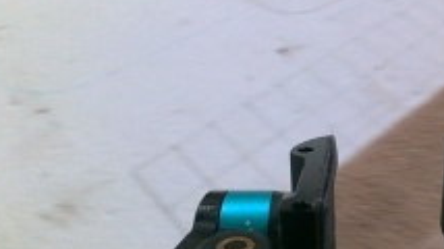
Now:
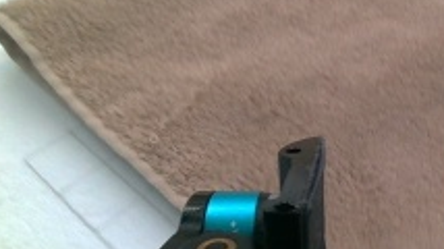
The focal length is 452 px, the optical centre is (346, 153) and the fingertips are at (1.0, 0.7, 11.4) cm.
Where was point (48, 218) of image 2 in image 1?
[156, 234]
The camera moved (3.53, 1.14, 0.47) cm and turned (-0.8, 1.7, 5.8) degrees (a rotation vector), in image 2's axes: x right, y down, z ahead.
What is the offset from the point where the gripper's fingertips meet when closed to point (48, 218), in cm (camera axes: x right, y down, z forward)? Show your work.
In image 1: (156, 234)
Lens distortion: small
With the camera's turn undone = (156, 234) rotated by (0.8, -1.7, -5.8) degrees = (150, 248)
Shift in x = 150 − 48 = 102 px
Pixels from centre = 150 − 346 = -196 px
Depth = (focal length × move right − pixels from centre × move ahead) ÷ shift = (452 × 3.53 − (-196) × 0.47) ÷ 102 = (1595.56 − (-92.12)) ÷ 102 = 1687.68 ÷ 102 = 16.5 cm
Right of the camera ≈ -11.0 cm
Down from the camera ≈ 2.4 cm
From the fingertips = (right, down, depth) − fingertips = (-11.0, 2.4, 16.5) − (1.0, 0.7, 11.4) = (-12.0, 1.7, 5.1) cm
If I closed now, would that point be between the fingertips? no
